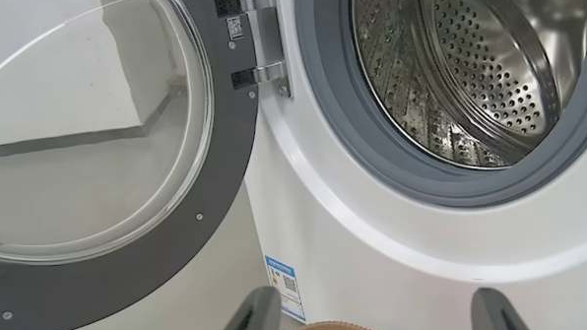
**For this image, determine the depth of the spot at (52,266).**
approximately 47.0 cm

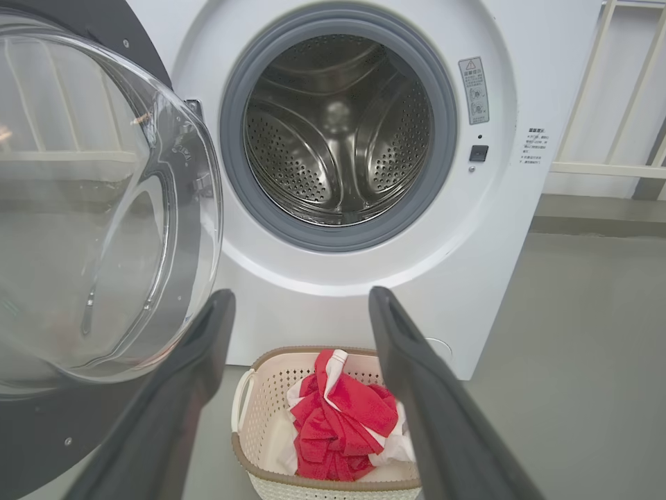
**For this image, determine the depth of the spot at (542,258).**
approximately 118.4 cm

